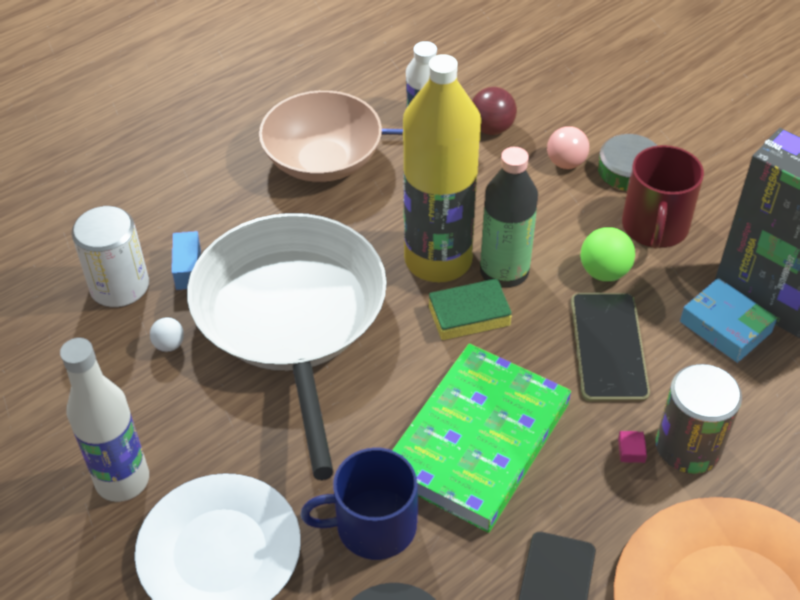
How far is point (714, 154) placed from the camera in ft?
5.336

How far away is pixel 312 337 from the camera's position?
141.7 centimetres

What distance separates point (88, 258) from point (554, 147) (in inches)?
24.74

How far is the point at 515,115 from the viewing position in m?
1.627

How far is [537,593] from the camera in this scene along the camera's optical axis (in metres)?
1.195

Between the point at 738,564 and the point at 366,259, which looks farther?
the point at 366,259

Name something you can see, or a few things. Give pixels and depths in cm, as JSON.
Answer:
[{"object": "bowl", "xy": [320, 135], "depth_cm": 165.0}, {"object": "box", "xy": [728, 320], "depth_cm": 139.8}]

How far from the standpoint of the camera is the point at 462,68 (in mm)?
1752

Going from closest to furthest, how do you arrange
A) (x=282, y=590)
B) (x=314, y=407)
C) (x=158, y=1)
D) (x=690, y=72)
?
(x=282, y=590) < (x=314, y=407) < (x=690, y=72) < (x=158, y=1)

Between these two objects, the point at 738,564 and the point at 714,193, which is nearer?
the point at 738,564

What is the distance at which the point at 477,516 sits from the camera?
124.2 centimetres

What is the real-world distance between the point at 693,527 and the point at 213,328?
60.1 centimetres

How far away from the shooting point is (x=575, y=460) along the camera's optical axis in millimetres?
1306

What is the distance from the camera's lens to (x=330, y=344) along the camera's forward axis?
1.410m

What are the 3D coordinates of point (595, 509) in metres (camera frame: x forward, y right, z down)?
(1.266, 0.212, 0.227)

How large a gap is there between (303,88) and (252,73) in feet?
0.282

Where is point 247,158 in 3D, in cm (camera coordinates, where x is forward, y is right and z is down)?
(162.8, -21.2, -19.7)

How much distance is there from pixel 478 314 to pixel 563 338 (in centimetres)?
10.8
